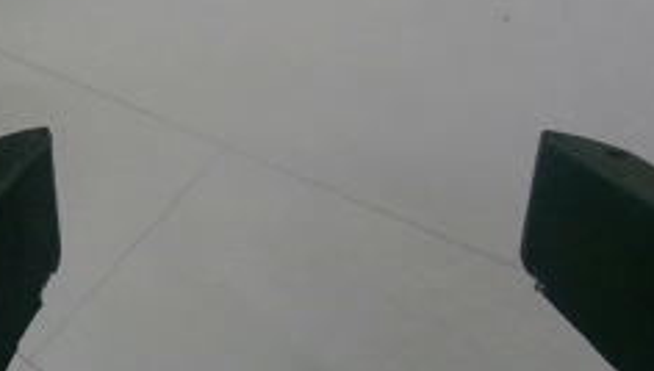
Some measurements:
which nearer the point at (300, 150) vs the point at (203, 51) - the point at (300, 150)
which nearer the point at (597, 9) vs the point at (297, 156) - the point at (297, 156)
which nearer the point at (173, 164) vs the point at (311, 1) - the point at (173, 164)
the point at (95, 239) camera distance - 18.8 centimetres
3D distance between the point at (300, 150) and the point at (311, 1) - 9.0 centimetres
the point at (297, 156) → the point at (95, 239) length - 7.2 centimetres
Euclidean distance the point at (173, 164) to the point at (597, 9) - 17.5 centimetres
